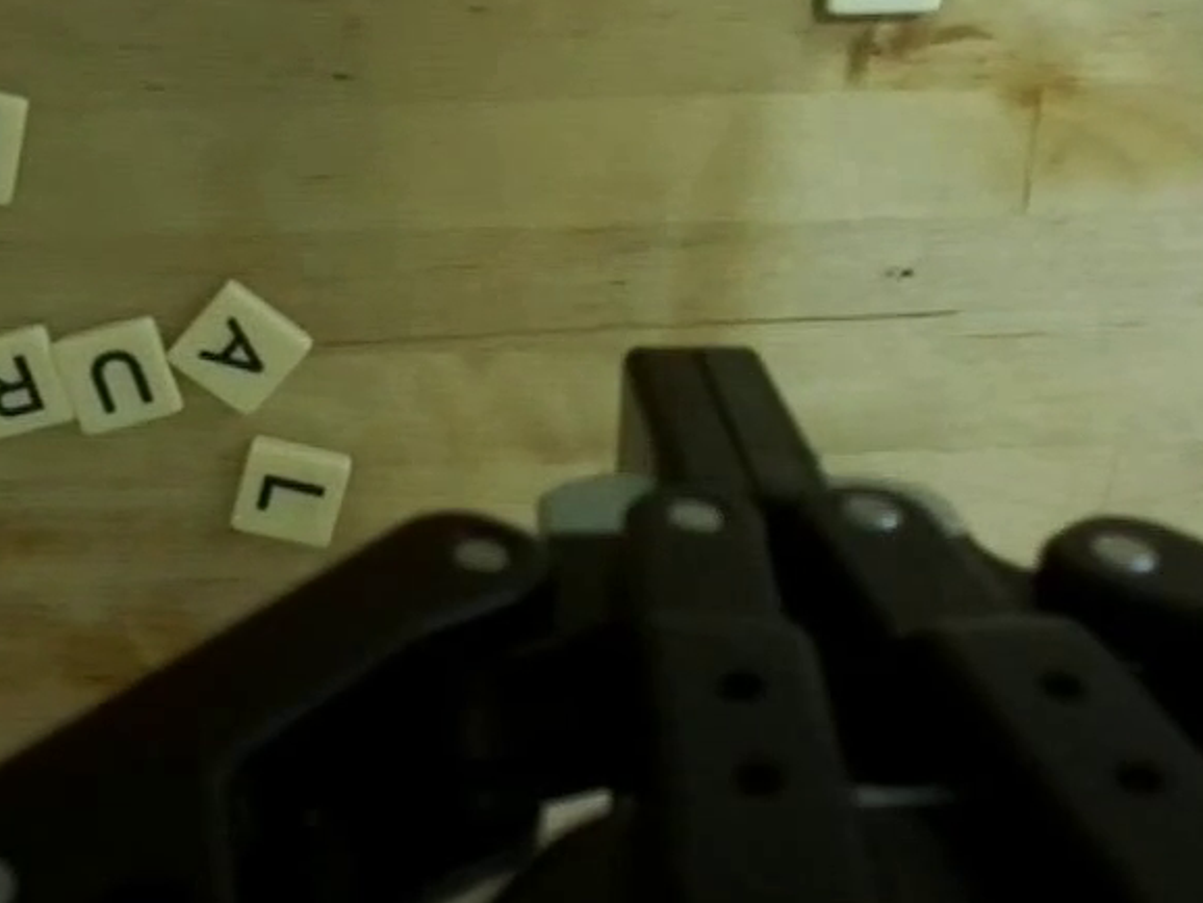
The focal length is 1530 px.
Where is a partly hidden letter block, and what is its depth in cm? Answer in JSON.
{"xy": [244, 346], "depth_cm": 27.0}
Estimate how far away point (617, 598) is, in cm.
12.0
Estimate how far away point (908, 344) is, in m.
0.279
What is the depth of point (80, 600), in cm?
29.2
